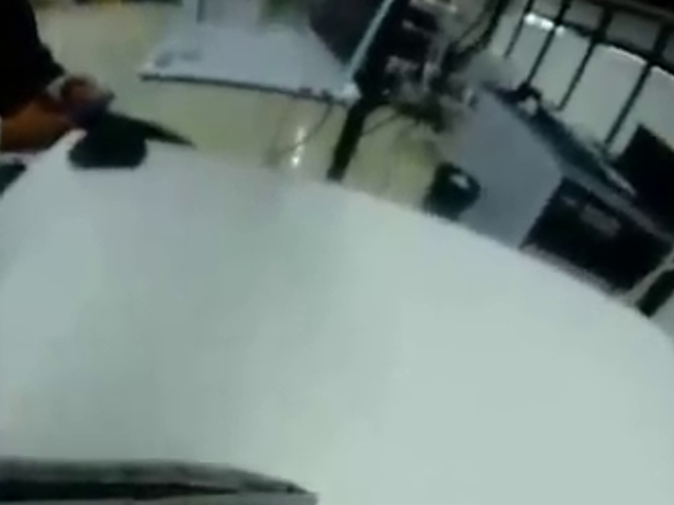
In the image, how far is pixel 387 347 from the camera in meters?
0.388

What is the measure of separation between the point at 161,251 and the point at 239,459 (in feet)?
0.703

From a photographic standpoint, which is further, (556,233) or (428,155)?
(428,155)

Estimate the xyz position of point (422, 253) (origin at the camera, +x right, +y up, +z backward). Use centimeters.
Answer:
(10.8, 0.1, -54.1)

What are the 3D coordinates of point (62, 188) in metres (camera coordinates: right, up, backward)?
(-0.299, 0.088, -0.413)

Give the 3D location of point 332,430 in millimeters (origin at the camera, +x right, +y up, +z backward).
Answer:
(-1, -130, -299)

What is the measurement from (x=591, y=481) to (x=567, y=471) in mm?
42

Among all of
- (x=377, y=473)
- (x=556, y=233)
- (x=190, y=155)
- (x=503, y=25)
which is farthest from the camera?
(x=503, y=25)

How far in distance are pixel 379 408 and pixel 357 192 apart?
13.52 inches

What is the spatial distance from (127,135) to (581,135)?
115.26 inches

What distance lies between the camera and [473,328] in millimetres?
460

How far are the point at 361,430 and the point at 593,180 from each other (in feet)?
6.657

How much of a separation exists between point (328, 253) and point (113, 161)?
0.918 ft

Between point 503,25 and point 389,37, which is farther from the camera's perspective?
point 503,25

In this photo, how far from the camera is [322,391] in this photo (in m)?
0.323

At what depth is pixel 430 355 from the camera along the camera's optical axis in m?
0.401

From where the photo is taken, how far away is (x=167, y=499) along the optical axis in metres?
0.102

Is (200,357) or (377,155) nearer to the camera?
(200,357)

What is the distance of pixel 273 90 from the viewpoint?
50.1 centimetres

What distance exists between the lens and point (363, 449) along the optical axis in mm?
296

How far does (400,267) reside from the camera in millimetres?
495

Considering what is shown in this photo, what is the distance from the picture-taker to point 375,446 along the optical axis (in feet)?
0.984

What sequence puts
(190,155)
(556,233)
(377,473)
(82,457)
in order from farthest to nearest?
(556,233)
(190,155)
(377,473)
(82,457)
